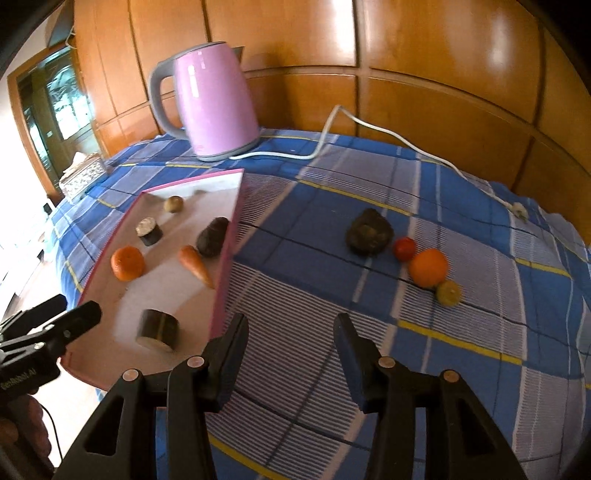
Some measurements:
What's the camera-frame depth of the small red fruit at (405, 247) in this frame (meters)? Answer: about 0.207 m
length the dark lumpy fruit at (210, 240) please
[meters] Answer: about 0.042 m
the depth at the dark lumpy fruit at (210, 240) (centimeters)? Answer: about 21.1 cm
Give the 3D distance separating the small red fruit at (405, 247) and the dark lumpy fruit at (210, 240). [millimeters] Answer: about 193 mm
